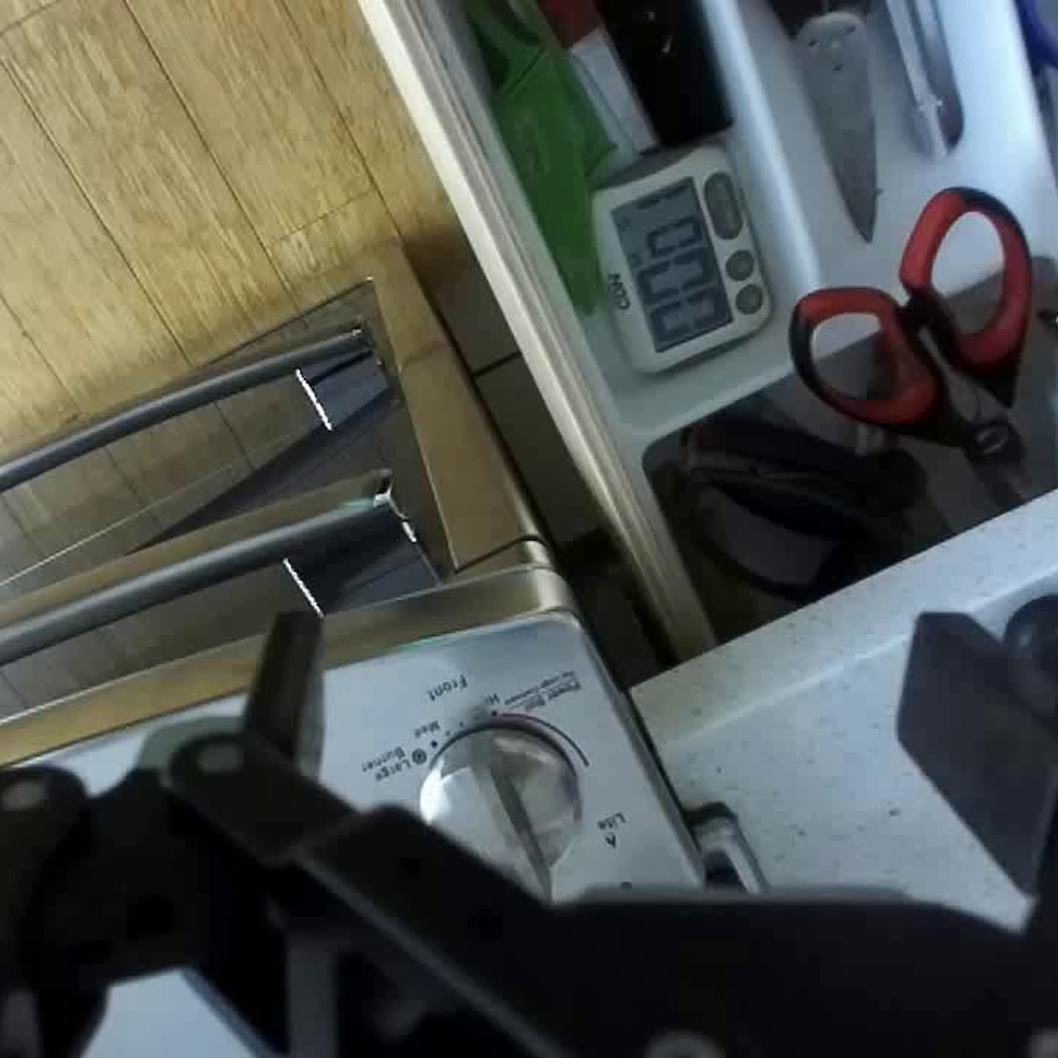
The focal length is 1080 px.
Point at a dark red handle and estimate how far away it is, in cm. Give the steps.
Location: (902, 409)
Edges: (851, 418), (883, 292)
Span in the image = √((883 - 851)² + (418 - 292)²) = 130 px
Actual span ≈ 5.3 cm
Depth = focal length × actual span / span in the image = 1080 × 5.3 / 130 = 44.0 cm
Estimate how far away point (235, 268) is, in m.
1.152
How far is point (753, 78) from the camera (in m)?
0.388
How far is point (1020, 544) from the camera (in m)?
0.360
